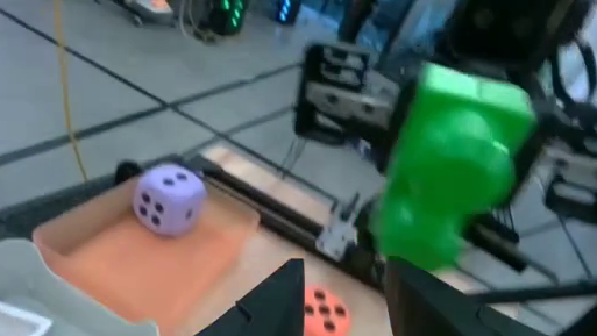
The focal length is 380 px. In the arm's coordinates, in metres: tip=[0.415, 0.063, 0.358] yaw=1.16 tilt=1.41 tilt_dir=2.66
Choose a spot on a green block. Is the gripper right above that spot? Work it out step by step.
Green block: at (452, 165)
Where the gripper would land: below the picture
Offset right in the picture ~ 0.015 m
Offset up in the picture ~ 0.008 m
Picture right, in the arm's axes = (cos(yaw), sin(yaw)) = (cos(1.16), sin(1.16)) = (0.399, 0.917)
Picture up, in the arm's axes = (-sin(yaw), cos(yaw)) = (-0.917, 0.399)
Move = offset right * picture right + offset up * picture up = 0.015 * (0.399, 0.917) + 0.008 * (-0.917, 0.399) = (-0.001, 0.017) m
New position = tip + move = (0.415, 0.063) + (-0.001, 0.017) = (0.414, 0.080) m
Distance to move = sqrt((-0.001)**2 + 0.017**2) = 0.017 m
Lined up (within 0.02 m)? 0.017 < 0.02, so yes
